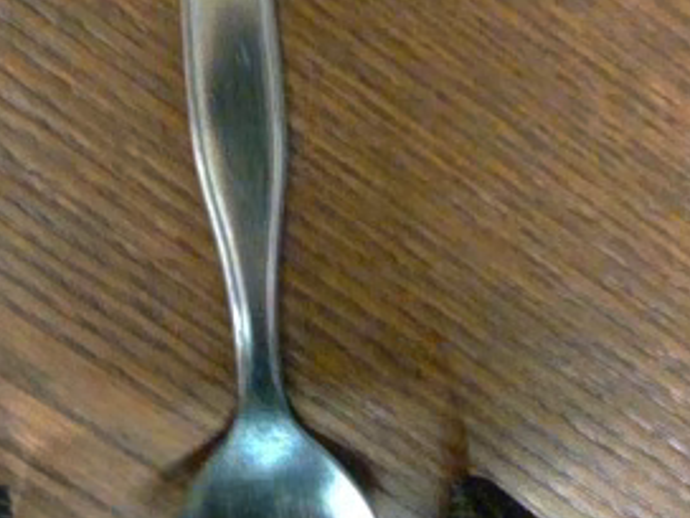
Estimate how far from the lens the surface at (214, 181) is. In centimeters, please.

9.2 cm

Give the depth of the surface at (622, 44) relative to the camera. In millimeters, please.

97 mm

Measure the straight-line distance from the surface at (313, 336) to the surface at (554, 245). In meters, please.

0.030 m

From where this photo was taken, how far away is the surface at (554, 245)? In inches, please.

3.9 in

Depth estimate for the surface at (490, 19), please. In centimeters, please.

9.5 cm

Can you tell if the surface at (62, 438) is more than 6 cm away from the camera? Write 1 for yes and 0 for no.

1

